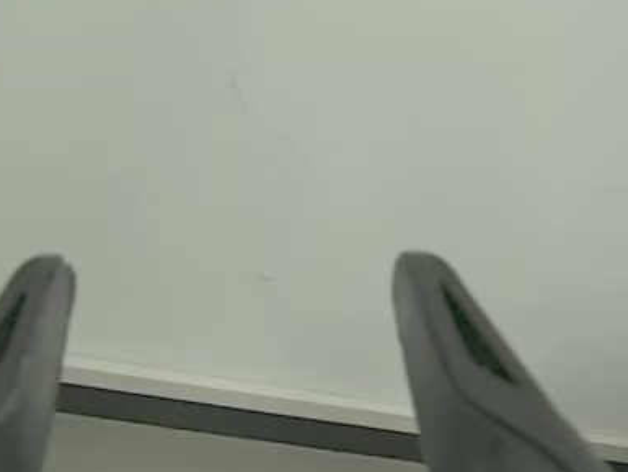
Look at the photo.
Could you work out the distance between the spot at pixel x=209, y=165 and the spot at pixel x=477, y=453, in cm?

60.6 cm

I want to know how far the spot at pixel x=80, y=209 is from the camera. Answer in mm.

676 mm

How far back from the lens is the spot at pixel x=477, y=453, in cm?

8.4 cm

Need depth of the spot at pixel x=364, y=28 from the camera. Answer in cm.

63.6 cm

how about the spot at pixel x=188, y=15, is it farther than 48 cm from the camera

yes

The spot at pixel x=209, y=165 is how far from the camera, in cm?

67.5 cm

